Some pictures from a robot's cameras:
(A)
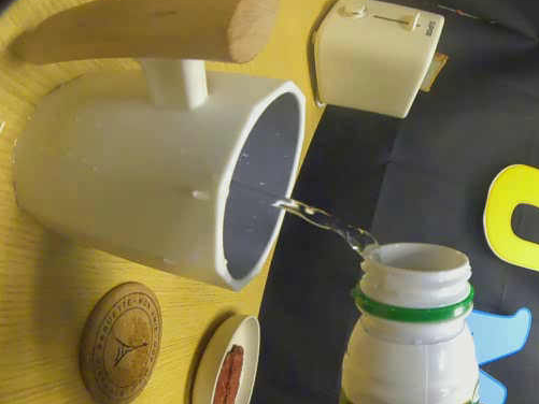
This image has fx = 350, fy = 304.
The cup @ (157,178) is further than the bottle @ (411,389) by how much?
0.9 inches
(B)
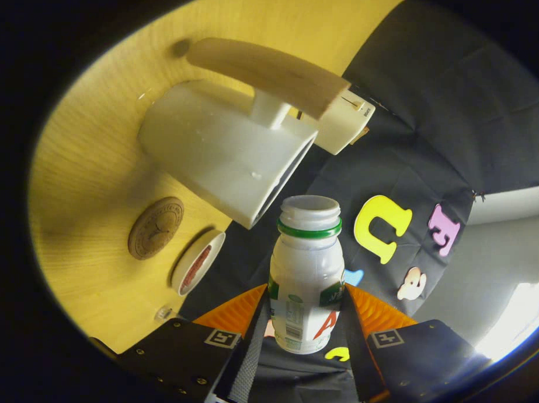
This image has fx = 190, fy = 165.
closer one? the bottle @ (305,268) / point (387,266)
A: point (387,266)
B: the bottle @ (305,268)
B
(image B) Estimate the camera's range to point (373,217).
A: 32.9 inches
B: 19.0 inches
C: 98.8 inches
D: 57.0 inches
A
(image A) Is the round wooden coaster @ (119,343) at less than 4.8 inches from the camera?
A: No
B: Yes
A
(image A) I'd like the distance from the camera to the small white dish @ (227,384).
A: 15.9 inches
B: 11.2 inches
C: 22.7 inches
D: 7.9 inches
A
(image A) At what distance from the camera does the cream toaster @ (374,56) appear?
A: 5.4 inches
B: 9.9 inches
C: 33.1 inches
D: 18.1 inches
D
